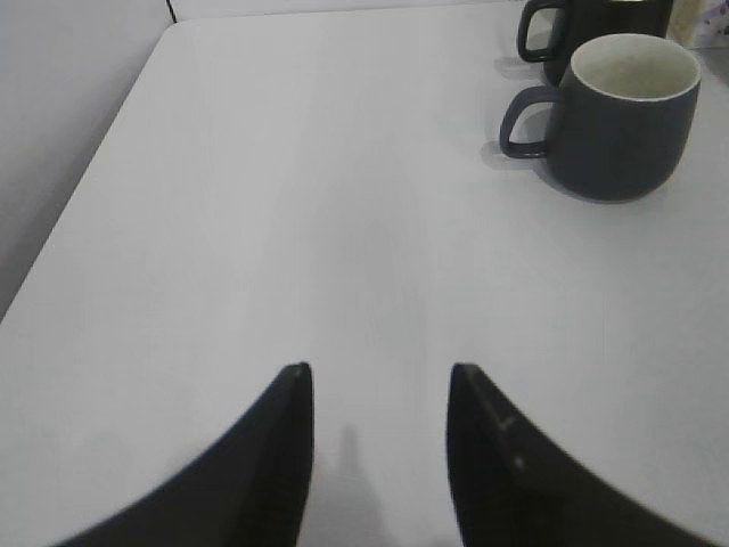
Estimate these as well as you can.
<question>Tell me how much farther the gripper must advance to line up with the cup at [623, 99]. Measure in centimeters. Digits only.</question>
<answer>25</answer>
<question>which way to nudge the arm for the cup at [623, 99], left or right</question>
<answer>right</answer>
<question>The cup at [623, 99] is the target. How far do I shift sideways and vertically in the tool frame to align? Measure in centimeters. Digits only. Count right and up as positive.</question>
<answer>15, 4</answer>
